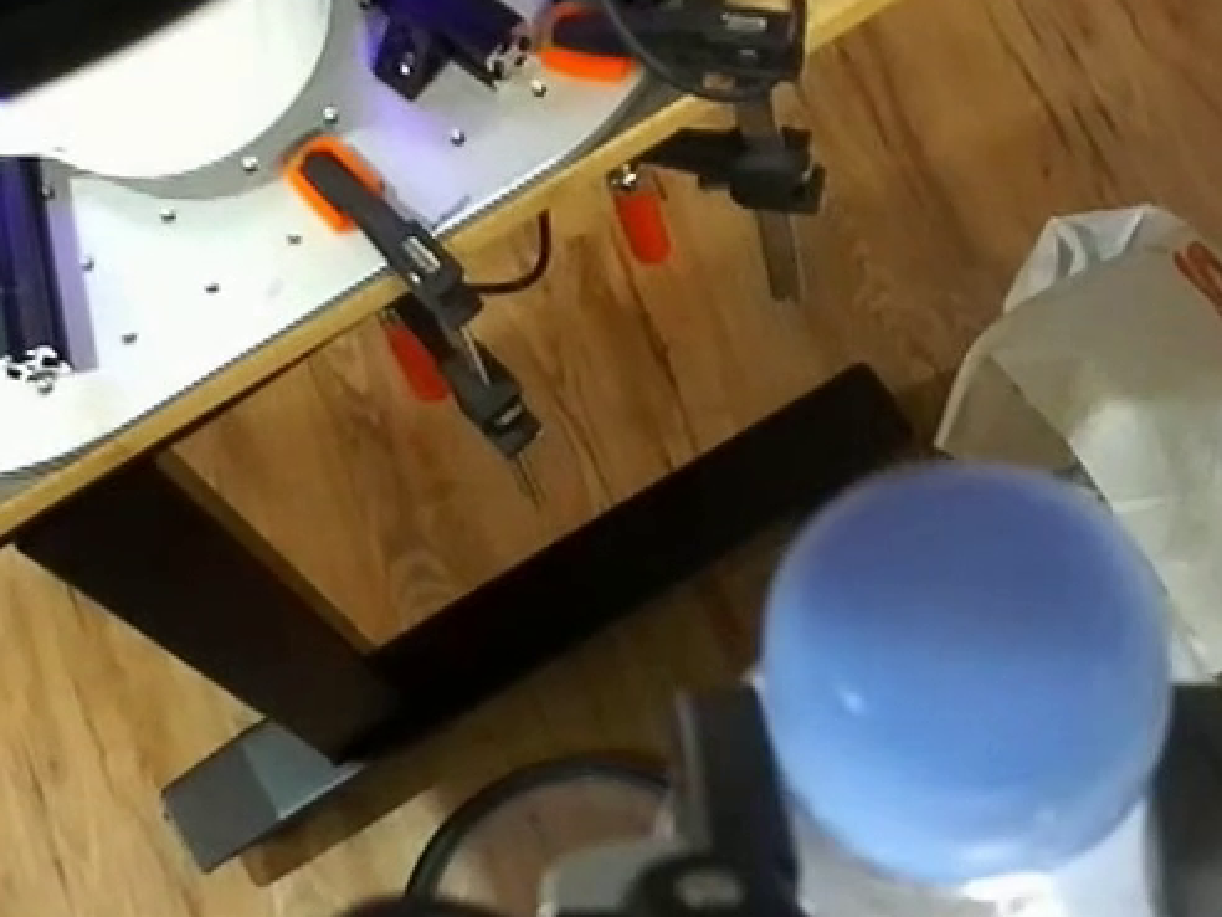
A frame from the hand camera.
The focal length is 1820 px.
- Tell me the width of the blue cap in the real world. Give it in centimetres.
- Around 3.3 cm.
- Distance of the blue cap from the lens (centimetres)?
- Around 14.5 cm.
